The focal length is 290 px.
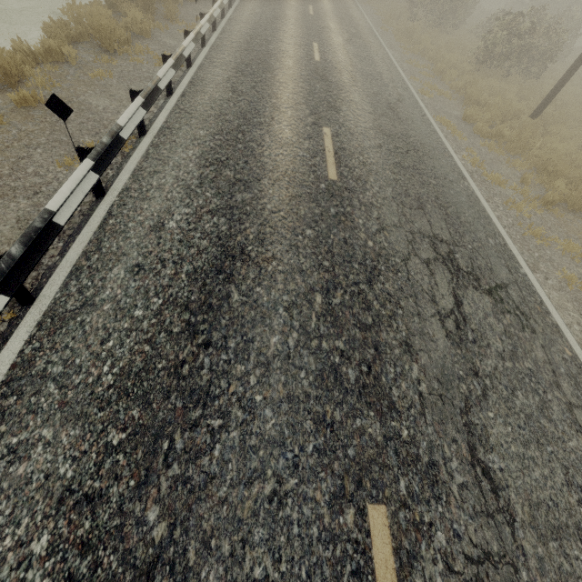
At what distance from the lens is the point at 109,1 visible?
10.5 meters

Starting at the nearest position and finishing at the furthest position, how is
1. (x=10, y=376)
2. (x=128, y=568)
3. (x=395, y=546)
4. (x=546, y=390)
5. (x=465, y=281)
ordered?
(x=128, y=568)
(x=395, y=546)
(x=10, y=376)
(x=546, y=390)
(x=465, y=281)

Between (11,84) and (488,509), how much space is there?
34.5ft

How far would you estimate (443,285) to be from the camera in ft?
14.8

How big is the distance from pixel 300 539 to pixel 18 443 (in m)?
2.50

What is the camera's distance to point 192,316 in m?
3.43

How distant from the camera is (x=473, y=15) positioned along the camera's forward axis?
30.5m

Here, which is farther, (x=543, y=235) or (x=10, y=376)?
(x=543, y=235)

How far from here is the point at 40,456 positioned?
96.0 inches

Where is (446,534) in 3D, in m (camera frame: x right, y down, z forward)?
(1.38, 2.16, 2.58)

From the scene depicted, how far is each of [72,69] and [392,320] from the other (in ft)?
30.7

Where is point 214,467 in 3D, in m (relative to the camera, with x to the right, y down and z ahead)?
(-0.68, 1.56, 2.56)

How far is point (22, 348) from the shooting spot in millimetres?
2947

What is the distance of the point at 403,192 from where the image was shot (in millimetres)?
5980

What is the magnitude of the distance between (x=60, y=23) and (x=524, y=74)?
66.7 ft

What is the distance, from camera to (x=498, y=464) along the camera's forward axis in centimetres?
304

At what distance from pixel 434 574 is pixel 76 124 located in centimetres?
848

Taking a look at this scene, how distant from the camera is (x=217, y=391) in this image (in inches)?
116

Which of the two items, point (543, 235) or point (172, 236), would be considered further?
point (543, 235)

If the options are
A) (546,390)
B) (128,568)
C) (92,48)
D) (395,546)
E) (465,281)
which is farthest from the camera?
(92,48)

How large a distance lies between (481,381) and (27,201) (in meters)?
6.78

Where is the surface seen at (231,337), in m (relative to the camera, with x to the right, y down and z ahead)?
(-0.68, 0.54, 3.33)

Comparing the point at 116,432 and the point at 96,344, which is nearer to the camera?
the point at 116,432
